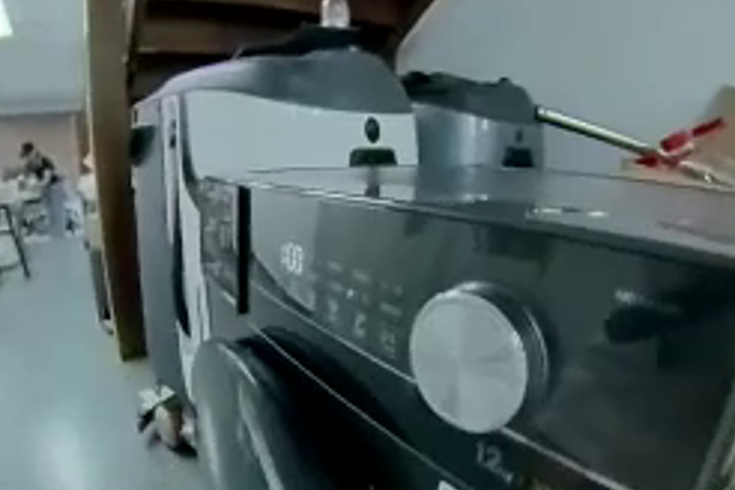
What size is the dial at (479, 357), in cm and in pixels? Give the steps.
True span ≈ 6.4 cm
Endpoints: (446, 290), (512, 423)
Span in pixels = √((512 − 446)² + (423 − 290)²) = 148 px
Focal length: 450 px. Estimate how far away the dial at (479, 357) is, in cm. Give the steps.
Depth = focal length × true span ÷ span in pixels = 450 × 6.4 ÷ 148 = 19.5 cm
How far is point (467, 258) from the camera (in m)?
0.204
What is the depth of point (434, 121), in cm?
123.8
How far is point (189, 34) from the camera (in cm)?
161.1
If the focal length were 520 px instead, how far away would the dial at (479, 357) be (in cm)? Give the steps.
Depth = focal length × true span ÷ span in pixels = 520 × 6.4 ÷ 148 = 22.5 cm
